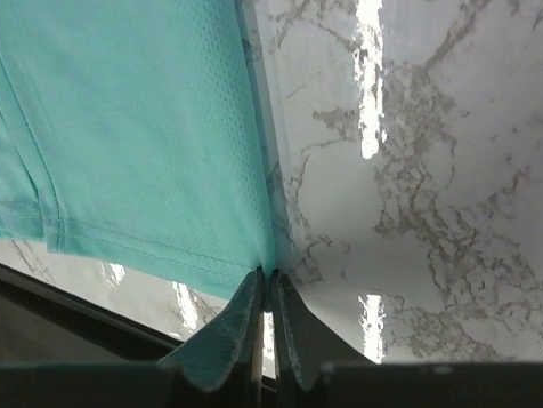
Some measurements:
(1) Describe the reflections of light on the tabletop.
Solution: Bright, white, streaky glare
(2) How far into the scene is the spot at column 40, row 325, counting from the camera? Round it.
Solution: 30 centimeters
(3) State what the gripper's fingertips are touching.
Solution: A corner of the teal fabric
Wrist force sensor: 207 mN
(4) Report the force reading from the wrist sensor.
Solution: 207 mN
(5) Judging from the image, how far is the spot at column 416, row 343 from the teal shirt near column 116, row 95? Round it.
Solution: 12 centimeters
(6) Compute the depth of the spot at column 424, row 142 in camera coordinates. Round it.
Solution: 10 centimeters
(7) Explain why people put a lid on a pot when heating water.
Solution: A lid traps heat and steam, so the water comes to a boil faster and uses less energy.
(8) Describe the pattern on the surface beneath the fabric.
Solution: It has a marble-like pattern of grey-brown veins and patches on a pale background.
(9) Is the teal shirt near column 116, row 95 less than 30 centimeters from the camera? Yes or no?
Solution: Yes
